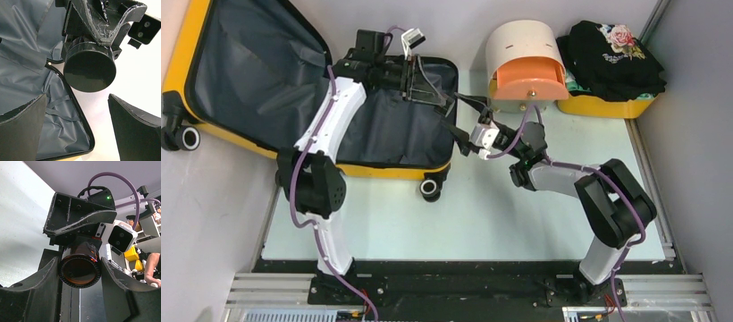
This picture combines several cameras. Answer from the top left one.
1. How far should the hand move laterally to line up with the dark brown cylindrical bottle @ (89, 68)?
Right by 1.1 cm
